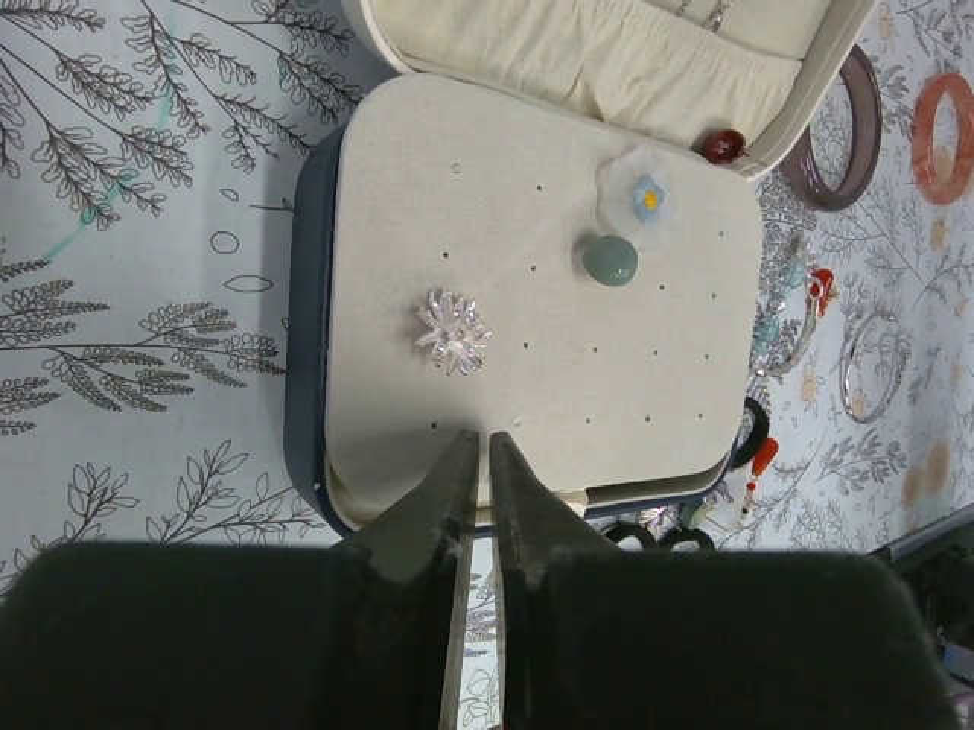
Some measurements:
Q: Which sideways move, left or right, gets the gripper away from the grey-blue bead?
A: left
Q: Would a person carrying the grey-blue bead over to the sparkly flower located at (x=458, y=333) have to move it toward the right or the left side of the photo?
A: left
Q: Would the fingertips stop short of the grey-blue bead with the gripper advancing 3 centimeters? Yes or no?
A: Yes.
